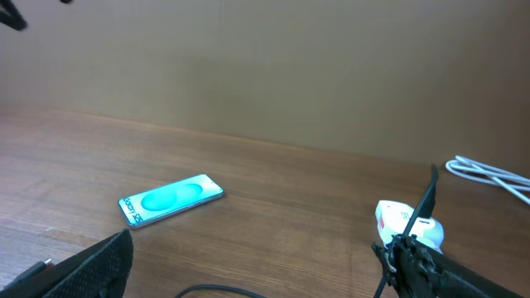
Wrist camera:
What's the camera's distance to the phone?
1: 0.378 m
2: 0.224 m
1
longest dimension the phone
1: 0.074 m
2: 0.141 m
2
